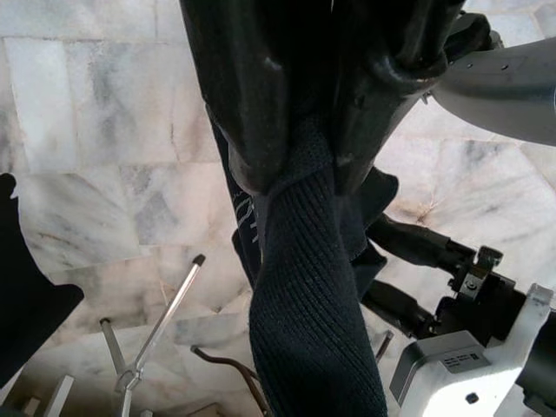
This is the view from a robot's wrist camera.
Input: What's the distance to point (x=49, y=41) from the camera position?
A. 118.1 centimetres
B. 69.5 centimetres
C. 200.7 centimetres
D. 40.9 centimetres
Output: B. 69.5 centimetres
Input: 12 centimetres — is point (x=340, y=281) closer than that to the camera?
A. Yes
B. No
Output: A. Yes
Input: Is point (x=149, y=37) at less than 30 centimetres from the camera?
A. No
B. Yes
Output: A. No
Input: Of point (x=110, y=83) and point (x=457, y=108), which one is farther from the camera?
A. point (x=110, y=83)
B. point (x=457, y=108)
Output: A. point (x=110, y=83)
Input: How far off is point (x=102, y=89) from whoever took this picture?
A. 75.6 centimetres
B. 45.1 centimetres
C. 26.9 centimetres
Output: A. 75.6 centimetres
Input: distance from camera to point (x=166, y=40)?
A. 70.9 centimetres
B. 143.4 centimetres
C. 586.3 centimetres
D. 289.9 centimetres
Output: A. 70.9 centimetres
